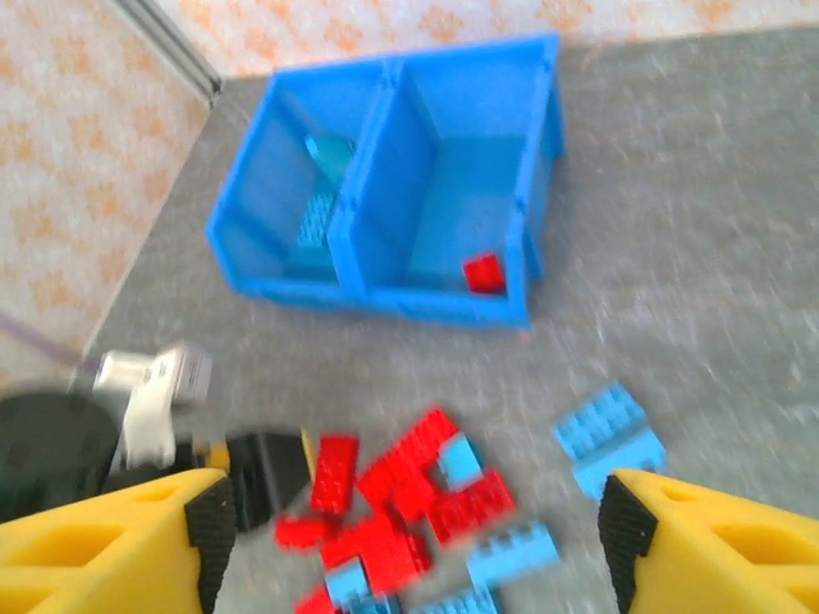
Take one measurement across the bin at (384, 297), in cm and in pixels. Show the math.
Actual span ≈ 24.3 cm
Opposite edges: (371, 310), (400, 55)
Span in pixels = √((400 - 371)² + (310 - 55)²) = 257 px
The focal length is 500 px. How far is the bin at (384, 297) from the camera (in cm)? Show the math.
Depth = focal length · actual span / span in pixels = 500 · 24.3 / 257 = 47.3 cm
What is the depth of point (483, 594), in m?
0.354
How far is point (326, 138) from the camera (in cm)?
57.4
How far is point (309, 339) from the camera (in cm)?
52.0
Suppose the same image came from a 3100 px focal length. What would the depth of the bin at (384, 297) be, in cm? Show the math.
Depth = focal length · actual span / span in pixels = 3100 · 24.3 / 257 = 293.1 cm
